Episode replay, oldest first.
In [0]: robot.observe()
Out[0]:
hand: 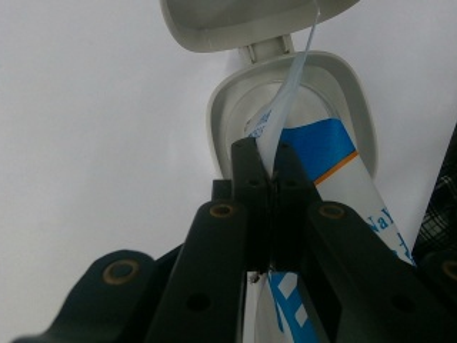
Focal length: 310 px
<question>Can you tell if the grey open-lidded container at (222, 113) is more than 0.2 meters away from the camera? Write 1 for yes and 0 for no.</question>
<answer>0</answer>
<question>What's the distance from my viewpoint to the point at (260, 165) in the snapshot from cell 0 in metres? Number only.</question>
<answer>0.102</answer>
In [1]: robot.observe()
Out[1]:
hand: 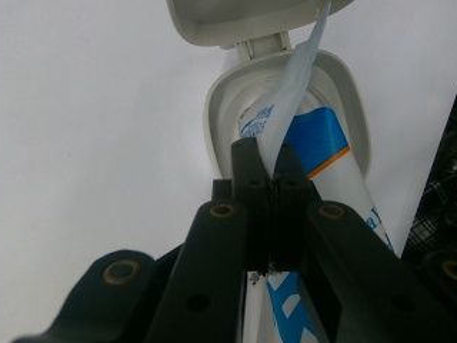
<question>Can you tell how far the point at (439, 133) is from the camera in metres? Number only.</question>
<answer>0.252</answer>
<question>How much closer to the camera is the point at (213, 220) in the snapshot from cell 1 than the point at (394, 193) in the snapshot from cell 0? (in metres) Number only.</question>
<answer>0.175</answer>
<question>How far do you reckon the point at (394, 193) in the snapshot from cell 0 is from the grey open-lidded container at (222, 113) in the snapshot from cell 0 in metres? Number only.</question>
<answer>0.179</answer>
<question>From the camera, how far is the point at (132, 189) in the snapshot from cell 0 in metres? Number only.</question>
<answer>0.242</answer>
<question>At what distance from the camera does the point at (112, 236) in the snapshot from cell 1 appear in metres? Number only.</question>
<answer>0.243</answer>
